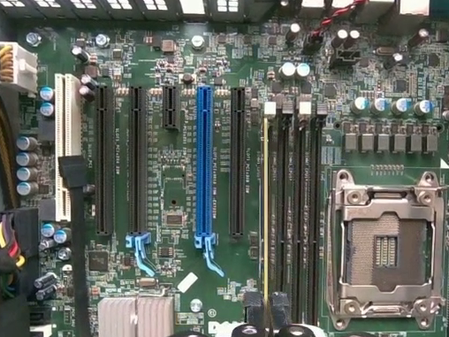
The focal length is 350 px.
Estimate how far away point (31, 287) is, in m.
0.207
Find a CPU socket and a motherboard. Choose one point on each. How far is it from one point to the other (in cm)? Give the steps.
CPU socket: pixel (387, 243), depth ~ 22.2 cm
Motherboard: pixel (177, 195), depth ~ 21.8 cm
Gap across the image ~ 13.7 cm
Depth gap = 22.2 - 21.8 = 0.4 cm
Distance = sqrt(gap across the image**2 + depth gap**2) = sqrt(13.7**2 + 0.4**2) = 13.7 cm
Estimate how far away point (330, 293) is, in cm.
22.2
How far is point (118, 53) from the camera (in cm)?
21.3
